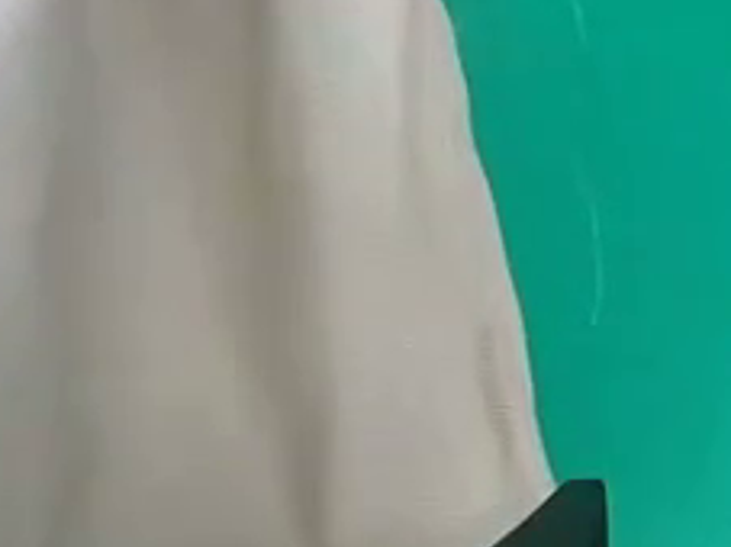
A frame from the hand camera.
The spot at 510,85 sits 8 inches from the camera.
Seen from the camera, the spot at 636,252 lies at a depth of 8 inches.
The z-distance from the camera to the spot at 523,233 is 8 inches.
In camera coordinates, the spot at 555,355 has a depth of 7 inches.
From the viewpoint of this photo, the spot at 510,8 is 8 inches away.
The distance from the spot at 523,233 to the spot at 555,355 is 1 inch.
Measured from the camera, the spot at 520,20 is 8 inches away.
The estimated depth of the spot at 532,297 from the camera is 7 inches.
